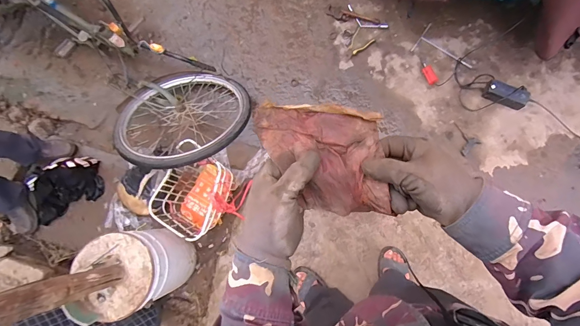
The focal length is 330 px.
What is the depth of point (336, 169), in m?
0.353
